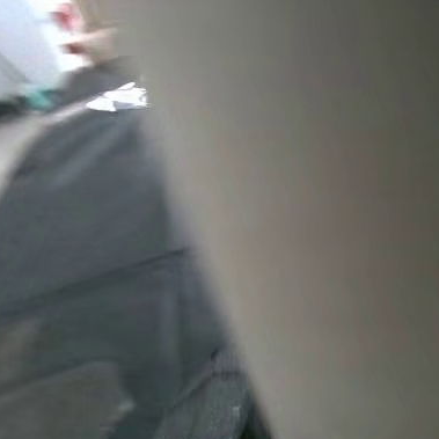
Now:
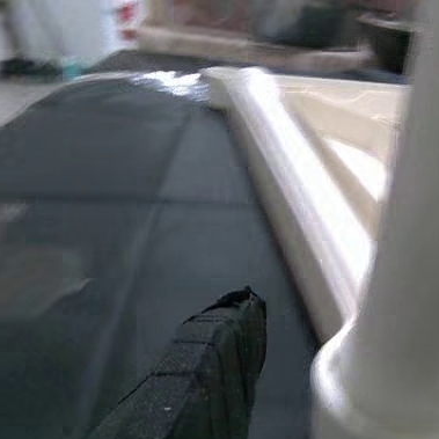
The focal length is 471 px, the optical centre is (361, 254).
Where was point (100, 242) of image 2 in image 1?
[131, 337]
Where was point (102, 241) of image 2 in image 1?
[133, 334]
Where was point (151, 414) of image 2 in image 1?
on the gripper
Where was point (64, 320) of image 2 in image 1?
out of view
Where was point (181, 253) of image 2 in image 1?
[216, 321]
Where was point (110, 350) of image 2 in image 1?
out of view
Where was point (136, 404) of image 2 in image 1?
on the gripper
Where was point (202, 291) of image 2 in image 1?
hidden
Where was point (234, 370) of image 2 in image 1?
on the gripper
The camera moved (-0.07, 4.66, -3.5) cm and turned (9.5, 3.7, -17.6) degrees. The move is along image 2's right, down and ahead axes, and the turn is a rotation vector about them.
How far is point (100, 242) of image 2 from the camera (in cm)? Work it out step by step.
Match in image 1: (131, 337)
Lens distortion: small
With the camera's turn undone = (131, 337) rotated by (-9.5, -3.7, 17.6) degrees = (56, 339)
Parallax in y = 339 - 242 = 97 px
Pixels from centre = 339 - 254 = 85 px
Depth = (focal length * move down - pixels from centre * move ahead) / parallax = (471 * 4.66 - 85 * (-3.5)) / 97 = (2194.86 - (-297.5)) / 97 = 2492.36 / 97 = 25.7 cm
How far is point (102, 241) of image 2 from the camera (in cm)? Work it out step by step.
Match in image 1: (133, 334)
Lens distortion: small
With the camera's turn undone = (133, 334) rotated by (-9.5, -3.7, 17.6) degrees = (60, 336)
Parallax in y = 336 - 241 = 95 px
Pixels from centre = 336 - 254 = 82 px
Depth = (focal length * move down - pixels from centre * move ahead) / parallax = (471 * 4.66 - 82 * (-3.5)) / 95 = (2194.86 - (-287)) / 95 = 2481.86 / 95 = 26.1 cm
